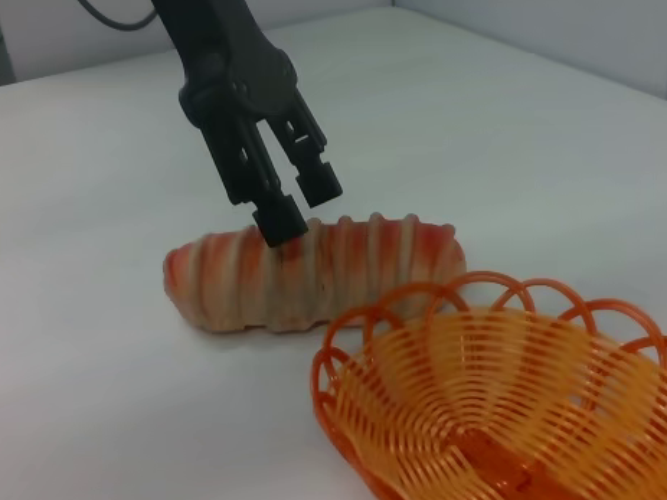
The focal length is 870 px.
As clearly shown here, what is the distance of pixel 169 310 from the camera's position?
0.452 meters

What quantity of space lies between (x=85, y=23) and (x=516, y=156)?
0.506 m

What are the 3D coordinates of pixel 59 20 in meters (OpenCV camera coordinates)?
(-0.270, -0.227, 0.869)

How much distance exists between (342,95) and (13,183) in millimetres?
267

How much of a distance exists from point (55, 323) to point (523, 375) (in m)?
0.241

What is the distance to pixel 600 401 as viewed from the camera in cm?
33.4

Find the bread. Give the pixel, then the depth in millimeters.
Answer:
[323,274], 401 millimeters

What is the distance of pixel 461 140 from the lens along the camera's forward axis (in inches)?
24.09

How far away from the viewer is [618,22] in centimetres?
66.5

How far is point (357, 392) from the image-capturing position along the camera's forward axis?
0.343 metres

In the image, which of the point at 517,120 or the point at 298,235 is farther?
the point at 517,120

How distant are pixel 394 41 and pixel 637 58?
0.890 feet

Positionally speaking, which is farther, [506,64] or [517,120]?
[506,64]

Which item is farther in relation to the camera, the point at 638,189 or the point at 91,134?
the point at 91,134

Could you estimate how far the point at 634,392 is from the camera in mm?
327

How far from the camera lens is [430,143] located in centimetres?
61.3

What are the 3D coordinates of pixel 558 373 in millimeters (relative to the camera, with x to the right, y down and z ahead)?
(89, 49, 347)

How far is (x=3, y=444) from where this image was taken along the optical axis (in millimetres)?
373
